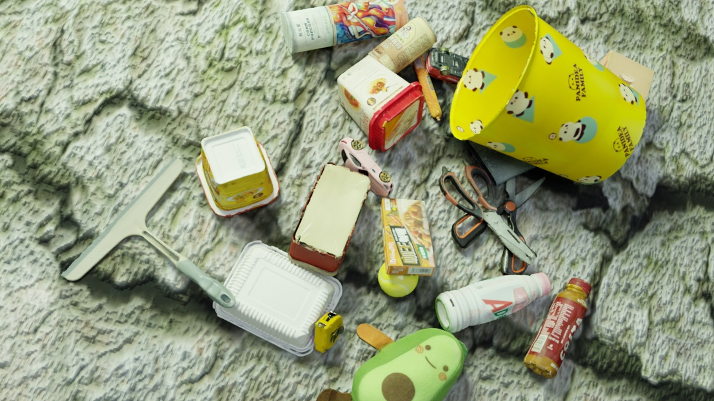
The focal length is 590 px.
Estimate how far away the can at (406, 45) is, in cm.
104.7
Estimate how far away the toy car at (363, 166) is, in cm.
99.9
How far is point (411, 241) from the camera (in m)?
0.953
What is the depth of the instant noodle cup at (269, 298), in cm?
92.2
